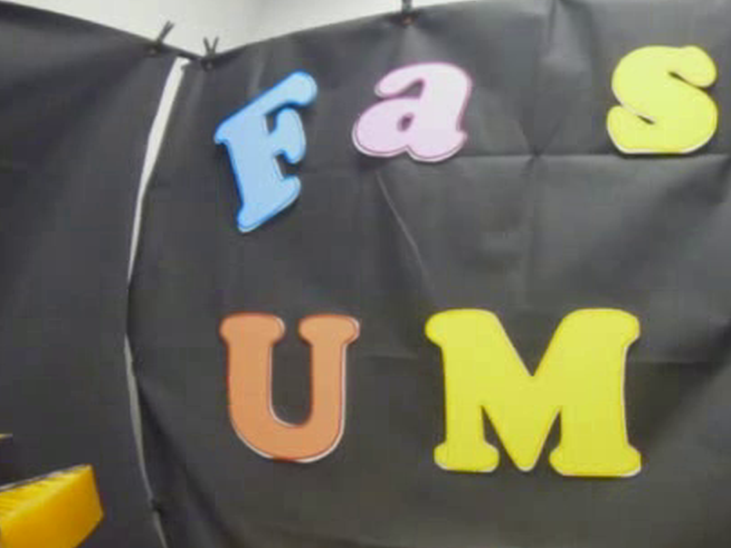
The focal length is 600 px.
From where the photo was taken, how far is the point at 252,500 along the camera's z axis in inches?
43.58

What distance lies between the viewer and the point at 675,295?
0.82 metres

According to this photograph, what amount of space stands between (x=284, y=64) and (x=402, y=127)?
0.45m

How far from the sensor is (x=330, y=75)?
1.26 meters

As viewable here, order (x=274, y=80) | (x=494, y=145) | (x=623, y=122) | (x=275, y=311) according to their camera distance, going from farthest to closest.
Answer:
(x=274, y=80) > (x=275, y=311) > (x=494, y=145) > (x=623, y=122)

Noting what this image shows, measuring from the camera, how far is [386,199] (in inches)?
43.46

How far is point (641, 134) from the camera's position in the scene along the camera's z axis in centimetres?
91.2

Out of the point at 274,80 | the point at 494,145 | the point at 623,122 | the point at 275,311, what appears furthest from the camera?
the point at 274,80

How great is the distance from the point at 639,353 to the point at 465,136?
555 millimetres

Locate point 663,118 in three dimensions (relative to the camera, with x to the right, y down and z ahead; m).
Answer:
(0.490, -0.327, 0.898)

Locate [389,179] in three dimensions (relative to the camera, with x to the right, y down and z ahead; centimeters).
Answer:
(3.7, -19.8, 111.1)

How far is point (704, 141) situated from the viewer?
2.794ft

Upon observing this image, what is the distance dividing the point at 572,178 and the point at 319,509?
81.9 cm

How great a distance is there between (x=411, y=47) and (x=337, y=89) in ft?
0.60

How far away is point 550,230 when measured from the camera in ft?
3.13

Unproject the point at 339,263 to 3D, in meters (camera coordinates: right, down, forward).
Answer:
(-0.051, -0.023, 1.114)

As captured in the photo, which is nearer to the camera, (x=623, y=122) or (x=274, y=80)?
(x=623, y=122)

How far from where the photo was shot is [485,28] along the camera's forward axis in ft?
3.63

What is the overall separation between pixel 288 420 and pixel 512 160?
67.8 cm

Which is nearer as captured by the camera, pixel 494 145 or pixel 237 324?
pixel 494 145

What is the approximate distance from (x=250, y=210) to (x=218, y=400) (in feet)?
1.43

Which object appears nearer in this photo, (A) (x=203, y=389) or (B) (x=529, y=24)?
(B) (x=529, y=24)

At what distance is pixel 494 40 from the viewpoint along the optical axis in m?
1.09
